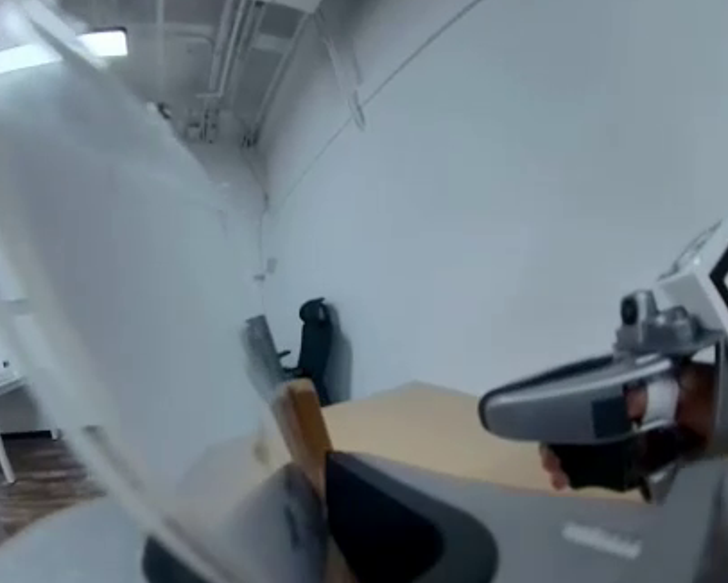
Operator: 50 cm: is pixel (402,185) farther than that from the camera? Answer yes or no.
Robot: yes
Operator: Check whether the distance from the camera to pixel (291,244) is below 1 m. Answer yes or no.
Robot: no
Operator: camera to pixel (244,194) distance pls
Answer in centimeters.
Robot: 255 cm
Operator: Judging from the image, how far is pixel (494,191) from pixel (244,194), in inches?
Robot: 96 in
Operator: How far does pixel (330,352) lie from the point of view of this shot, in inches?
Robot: 70 in
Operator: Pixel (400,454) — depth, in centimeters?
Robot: 59 cm
